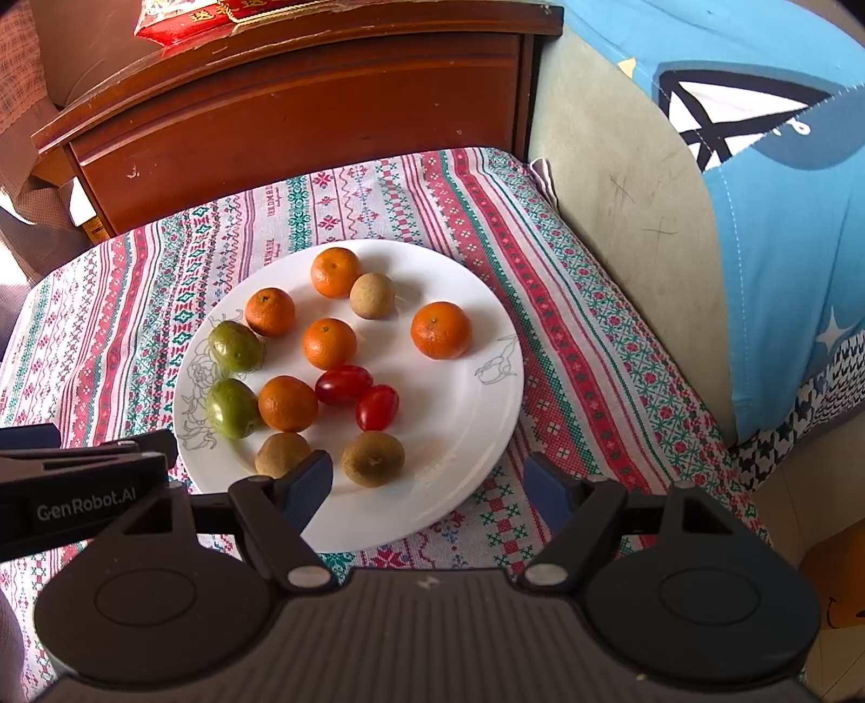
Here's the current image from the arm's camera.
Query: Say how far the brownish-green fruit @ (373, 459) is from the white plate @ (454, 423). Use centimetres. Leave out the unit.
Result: 5.0
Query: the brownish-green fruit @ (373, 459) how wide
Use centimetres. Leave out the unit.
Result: 2.5
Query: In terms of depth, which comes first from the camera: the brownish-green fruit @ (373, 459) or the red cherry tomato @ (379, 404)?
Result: brownish-green fruit
